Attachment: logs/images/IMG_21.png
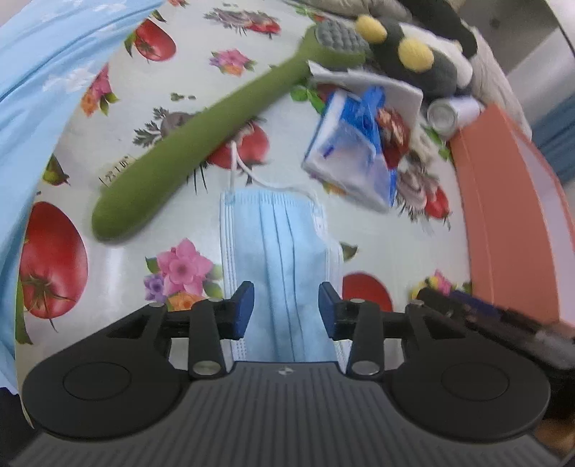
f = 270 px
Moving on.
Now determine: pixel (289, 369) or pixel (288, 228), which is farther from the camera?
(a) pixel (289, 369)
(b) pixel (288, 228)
b
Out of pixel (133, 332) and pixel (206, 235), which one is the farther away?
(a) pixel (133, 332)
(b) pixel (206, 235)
b
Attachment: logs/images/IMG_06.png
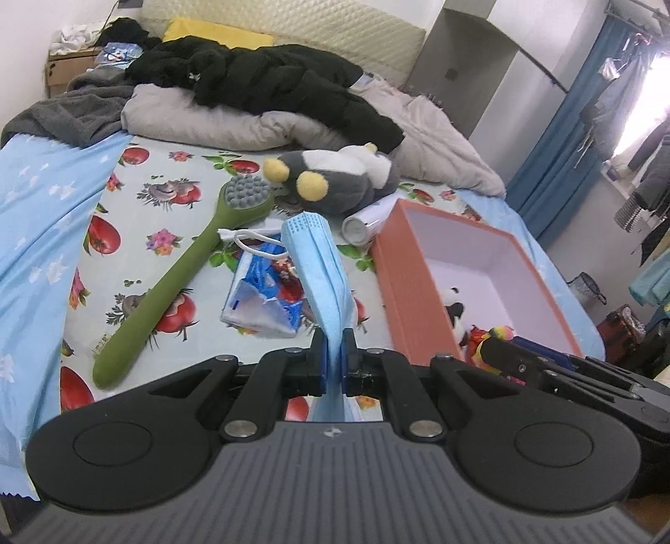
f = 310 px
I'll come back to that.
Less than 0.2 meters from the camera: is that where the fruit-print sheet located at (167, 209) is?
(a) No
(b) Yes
a
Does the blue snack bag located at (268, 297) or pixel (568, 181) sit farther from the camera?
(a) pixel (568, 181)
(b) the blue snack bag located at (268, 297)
a
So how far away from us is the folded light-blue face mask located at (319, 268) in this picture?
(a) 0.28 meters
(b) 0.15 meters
b
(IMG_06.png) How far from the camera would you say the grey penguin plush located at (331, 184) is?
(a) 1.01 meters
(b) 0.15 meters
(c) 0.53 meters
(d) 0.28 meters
c
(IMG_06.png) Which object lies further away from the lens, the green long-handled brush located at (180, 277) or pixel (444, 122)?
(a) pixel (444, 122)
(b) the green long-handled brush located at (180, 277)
a
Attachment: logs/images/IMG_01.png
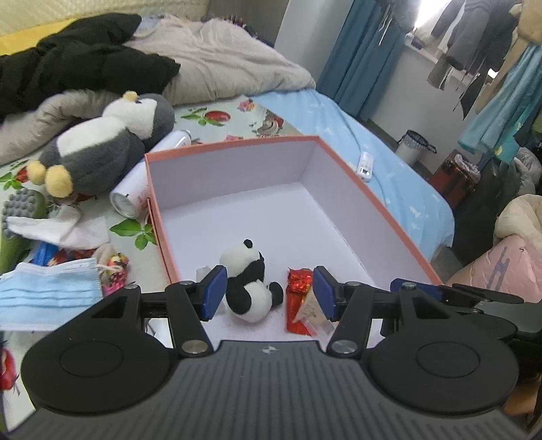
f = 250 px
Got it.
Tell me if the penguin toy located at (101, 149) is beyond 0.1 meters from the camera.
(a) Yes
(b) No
a
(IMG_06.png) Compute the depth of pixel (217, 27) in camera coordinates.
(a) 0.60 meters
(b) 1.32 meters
b
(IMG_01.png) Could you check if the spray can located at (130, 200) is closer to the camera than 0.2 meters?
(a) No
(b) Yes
a
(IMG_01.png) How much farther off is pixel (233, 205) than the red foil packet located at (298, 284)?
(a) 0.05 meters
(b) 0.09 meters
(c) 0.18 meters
b
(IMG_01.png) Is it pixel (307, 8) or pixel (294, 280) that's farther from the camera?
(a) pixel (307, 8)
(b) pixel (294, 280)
a
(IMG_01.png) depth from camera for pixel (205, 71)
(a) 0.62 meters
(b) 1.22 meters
a
